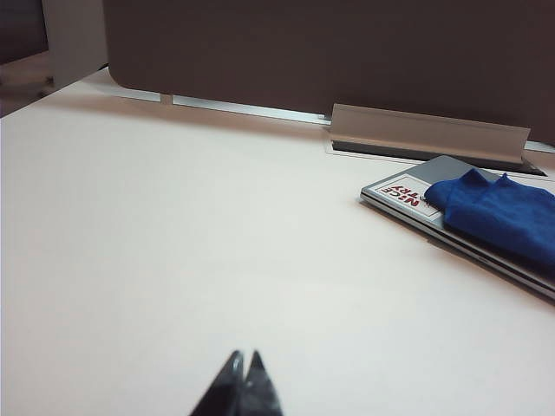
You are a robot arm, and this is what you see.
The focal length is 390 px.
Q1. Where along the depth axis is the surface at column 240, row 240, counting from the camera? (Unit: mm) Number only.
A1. 400

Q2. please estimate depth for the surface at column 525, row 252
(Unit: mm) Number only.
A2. 384

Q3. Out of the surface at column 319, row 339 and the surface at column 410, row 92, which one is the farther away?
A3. surface at column 410, row 92

